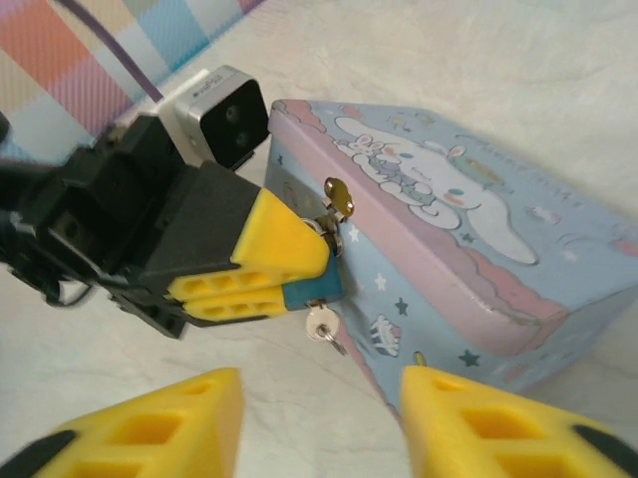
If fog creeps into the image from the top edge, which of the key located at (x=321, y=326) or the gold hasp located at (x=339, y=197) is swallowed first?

The gold hasp

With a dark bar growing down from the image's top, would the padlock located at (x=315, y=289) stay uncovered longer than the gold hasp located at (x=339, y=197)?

Yes

